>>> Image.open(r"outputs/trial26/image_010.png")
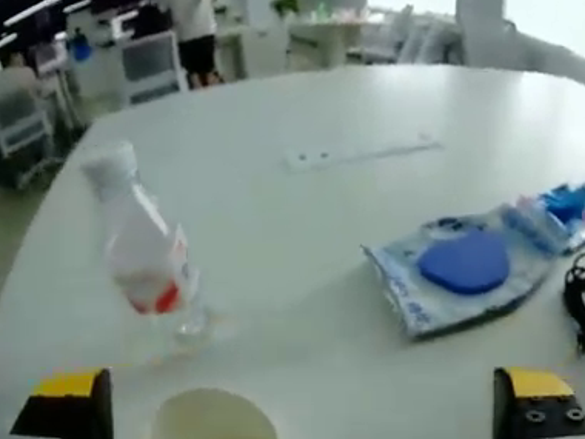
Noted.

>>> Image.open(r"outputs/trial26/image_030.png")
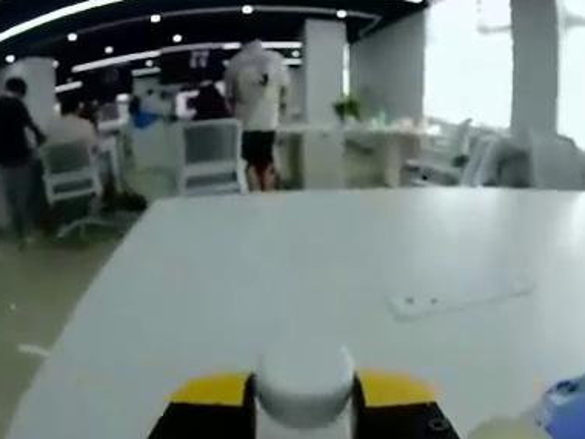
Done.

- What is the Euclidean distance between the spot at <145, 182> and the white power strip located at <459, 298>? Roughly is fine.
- 409 centimetres
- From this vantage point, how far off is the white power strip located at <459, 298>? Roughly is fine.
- 42 centimetres
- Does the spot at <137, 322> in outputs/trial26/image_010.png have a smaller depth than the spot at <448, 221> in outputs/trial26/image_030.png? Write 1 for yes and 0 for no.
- 1
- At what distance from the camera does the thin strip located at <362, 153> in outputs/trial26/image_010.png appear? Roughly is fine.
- 50 centimetres
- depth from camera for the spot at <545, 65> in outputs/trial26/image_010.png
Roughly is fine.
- 175 centimetres
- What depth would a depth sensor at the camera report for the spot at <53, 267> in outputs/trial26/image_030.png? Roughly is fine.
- 211 centimetres
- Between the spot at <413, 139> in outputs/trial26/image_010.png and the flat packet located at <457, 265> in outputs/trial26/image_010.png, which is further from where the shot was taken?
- The spot at <413, 139> in outputs/trial26/image_010.png
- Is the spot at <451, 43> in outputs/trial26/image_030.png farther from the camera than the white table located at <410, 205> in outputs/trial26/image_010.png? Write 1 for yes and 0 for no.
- 1
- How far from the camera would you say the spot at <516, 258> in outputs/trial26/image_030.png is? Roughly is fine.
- 52 centimetres
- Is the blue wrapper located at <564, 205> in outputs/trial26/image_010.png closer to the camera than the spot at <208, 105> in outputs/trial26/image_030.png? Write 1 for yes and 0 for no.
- 1
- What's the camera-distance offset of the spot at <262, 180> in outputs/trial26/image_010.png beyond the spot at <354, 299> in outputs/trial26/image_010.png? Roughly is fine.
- 17 centimetres
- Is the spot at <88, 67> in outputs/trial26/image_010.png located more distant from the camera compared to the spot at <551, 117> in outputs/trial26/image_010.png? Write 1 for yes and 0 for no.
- 1
